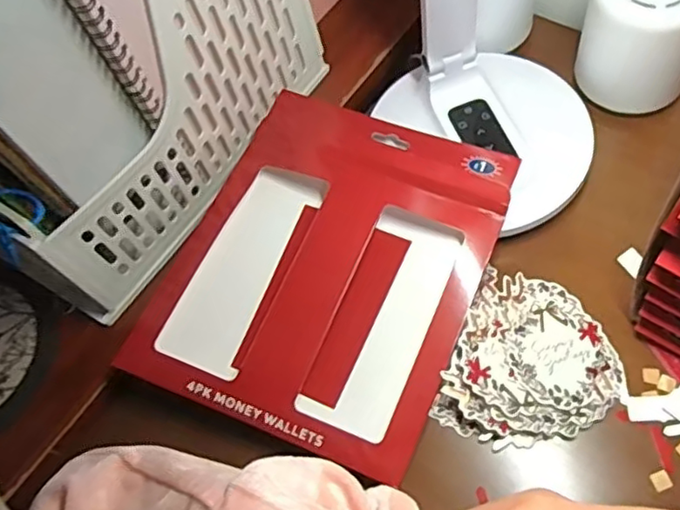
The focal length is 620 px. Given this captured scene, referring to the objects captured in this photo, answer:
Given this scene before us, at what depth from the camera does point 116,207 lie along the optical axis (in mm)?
401

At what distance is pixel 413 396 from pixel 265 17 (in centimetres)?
27.3

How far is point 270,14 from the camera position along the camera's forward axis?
0.441 m

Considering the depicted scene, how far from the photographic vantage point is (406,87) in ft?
1.611

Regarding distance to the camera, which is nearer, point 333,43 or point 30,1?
point 30,1

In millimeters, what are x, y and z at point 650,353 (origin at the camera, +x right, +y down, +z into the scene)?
(200, 63, 376)

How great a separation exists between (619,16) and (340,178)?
0.735 ft

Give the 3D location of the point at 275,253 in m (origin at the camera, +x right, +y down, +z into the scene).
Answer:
(-0.043, -0.001, 0.437)

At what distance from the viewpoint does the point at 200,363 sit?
39.6cm

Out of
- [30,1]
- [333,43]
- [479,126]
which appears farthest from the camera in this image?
[333,43]

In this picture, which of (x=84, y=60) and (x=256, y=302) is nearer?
(x=84, y=60)

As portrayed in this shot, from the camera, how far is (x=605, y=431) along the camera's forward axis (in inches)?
14.15

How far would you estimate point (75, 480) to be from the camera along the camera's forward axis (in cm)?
28.2

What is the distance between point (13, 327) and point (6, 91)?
187 millimetres

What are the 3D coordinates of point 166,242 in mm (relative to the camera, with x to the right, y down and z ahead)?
(-119, -8, 453)

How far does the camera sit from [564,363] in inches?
14.58

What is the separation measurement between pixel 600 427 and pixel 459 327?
10.6cm

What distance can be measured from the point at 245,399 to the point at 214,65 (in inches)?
8.29

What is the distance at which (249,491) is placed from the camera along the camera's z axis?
211mm

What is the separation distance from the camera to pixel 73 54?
0.349m

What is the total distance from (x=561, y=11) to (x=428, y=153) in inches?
8.05

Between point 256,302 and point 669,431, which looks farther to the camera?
point 256,302

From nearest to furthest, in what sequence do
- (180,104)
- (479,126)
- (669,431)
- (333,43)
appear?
1. (669,431)
2. (180,104)
3. (479,126)
4. (333,43)
